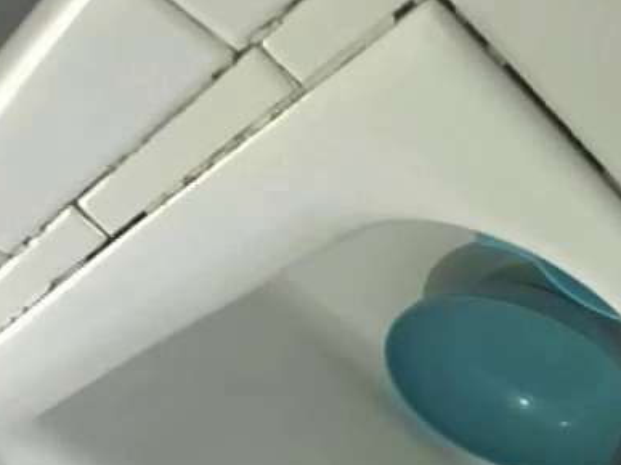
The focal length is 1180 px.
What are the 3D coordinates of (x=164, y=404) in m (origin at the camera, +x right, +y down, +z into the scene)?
(-0.073, 0.091, 0.640)

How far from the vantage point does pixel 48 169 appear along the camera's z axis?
0.385 m

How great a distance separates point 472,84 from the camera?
0.275 metres

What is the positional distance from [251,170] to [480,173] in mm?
70

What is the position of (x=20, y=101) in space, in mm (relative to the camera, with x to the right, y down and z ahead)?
(-79, -36, 366)

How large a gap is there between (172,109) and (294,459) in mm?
372

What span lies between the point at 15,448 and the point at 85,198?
9.75 inches

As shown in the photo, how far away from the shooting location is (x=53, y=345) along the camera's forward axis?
1.499 feet

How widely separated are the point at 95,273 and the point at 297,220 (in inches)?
3.69

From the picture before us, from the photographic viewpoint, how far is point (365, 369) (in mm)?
713

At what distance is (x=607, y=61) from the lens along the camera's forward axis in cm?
25.4

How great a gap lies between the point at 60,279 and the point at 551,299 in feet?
0.817

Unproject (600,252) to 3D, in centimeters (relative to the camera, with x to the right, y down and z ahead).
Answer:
(7.3, 0.5, 29.2)

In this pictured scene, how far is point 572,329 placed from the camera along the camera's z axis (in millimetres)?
580

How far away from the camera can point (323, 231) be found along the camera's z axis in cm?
34.1

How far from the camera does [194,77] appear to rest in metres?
0.323

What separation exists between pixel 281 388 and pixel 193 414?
0.058m

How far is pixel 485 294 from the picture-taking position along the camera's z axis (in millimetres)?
569
